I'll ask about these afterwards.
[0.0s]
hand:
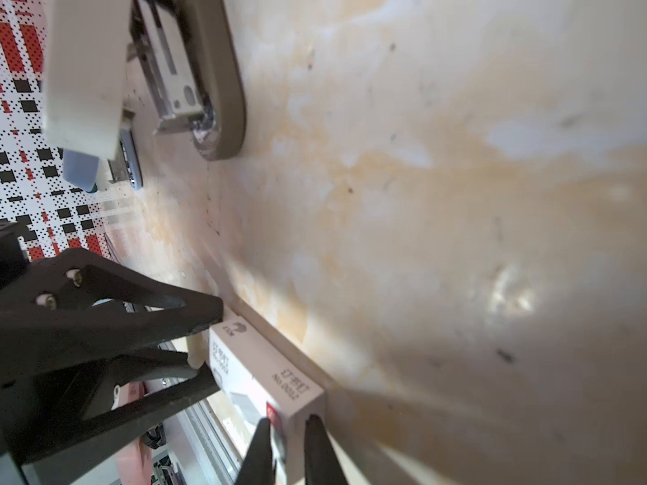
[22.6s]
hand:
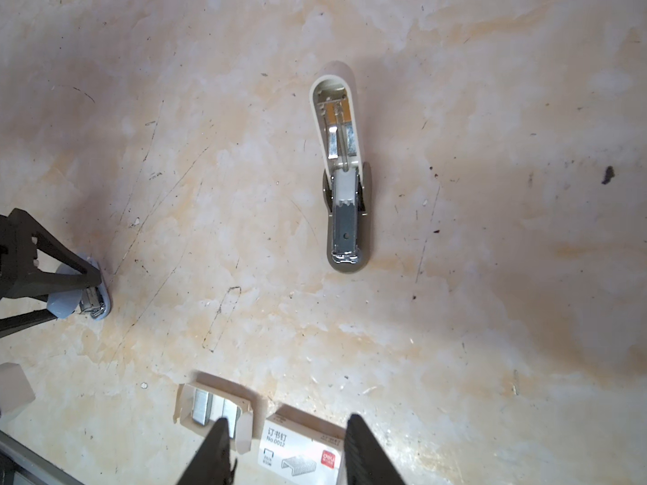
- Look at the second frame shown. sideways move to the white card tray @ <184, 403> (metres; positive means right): -0.08
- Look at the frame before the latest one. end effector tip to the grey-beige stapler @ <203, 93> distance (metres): 0.10
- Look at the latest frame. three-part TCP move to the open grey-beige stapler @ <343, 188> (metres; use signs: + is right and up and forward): (0.04, 0.04, 0.13)
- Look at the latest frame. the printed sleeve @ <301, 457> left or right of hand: right
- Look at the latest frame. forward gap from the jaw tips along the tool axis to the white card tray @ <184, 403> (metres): 0.11
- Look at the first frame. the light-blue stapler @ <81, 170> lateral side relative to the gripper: left
